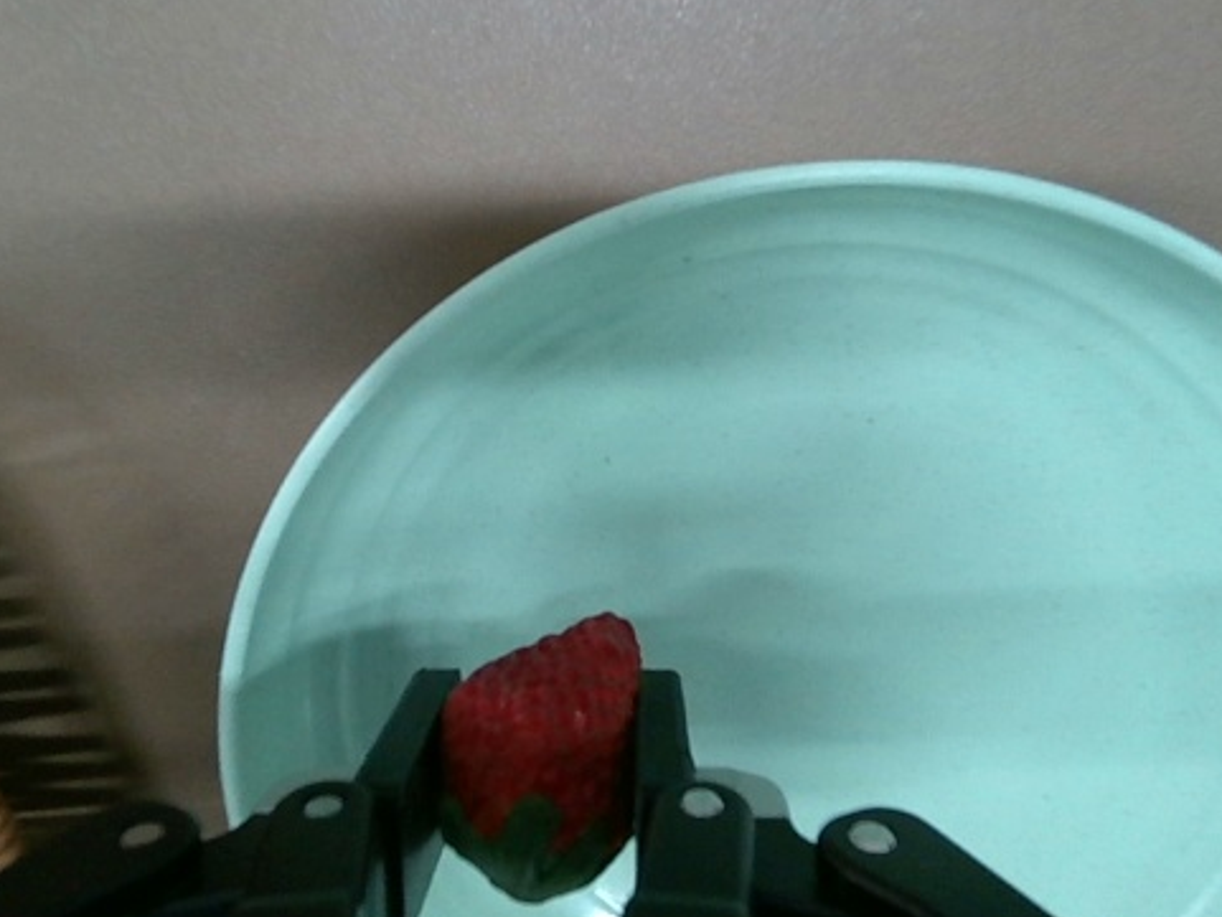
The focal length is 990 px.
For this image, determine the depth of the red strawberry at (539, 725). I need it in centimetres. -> The z-distance from the camera to the red strawberry at (539, 725) is 13.2 cm.
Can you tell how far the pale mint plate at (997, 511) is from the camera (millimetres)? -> From the lens, the pale mint plate at (997, 511) is about 167 mm away.
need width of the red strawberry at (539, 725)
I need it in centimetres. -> The true width of the red strawberry at (539, 725) is 2.5 cm.
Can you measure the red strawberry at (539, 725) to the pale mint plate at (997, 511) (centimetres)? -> Measured in 3D, the distance from the red strawberry at (539, 725) to the pale mint plate at (997, 511) is 8.6 cm.
